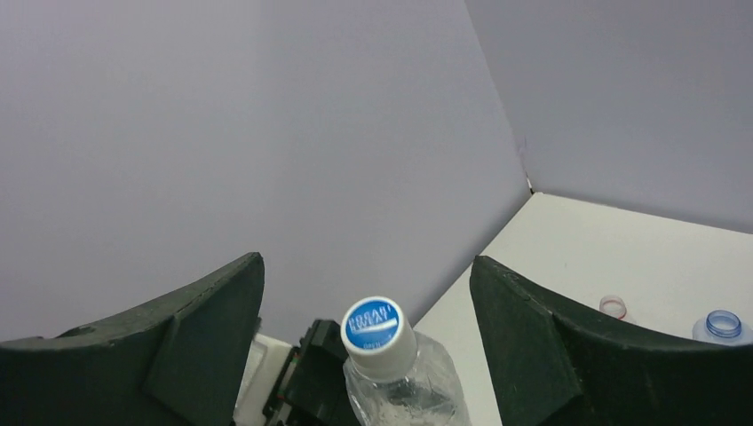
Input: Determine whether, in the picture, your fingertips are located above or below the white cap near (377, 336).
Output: Above.
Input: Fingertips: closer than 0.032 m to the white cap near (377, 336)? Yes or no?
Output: No.
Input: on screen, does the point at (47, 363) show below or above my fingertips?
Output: Below.
